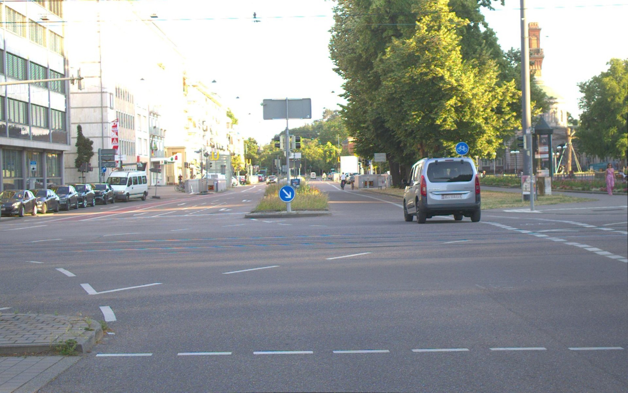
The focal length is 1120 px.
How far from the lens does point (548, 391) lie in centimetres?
823

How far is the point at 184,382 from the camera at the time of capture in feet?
28.6

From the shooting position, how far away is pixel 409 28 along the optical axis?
225 feet

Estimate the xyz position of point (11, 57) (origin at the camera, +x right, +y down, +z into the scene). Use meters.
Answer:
(-21.12, -9.40, 78.82)

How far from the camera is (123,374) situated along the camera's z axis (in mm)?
8968

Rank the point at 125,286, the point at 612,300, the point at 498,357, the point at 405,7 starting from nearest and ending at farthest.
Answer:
the point at 498,357 < the point at 612,300 < the point at 125,286 < the point at 405,7

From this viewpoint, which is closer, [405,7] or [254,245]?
[254,245]

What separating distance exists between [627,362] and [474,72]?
166ft

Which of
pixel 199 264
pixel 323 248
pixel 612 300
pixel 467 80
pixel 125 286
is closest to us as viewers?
pixel 612 300

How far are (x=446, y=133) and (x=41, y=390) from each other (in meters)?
53.6

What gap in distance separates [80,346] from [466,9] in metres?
57.5

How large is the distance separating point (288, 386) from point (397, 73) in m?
57.1

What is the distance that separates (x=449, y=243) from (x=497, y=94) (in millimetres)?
35185

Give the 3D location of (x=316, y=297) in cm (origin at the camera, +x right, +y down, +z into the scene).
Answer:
(6, 134, 1440)

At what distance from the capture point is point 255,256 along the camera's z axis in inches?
813

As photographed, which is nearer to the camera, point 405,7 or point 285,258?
point 285,258

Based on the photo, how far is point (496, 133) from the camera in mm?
57417

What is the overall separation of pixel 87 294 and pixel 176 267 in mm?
3469

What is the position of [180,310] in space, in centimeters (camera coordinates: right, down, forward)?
(-154, 137, 1308)

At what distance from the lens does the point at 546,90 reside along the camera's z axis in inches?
2424

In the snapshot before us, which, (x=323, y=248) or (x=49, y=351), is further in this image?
(x=323, y=248)

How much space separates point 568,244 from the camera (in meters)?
22.0

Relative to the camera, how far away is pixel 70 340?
10.1 m
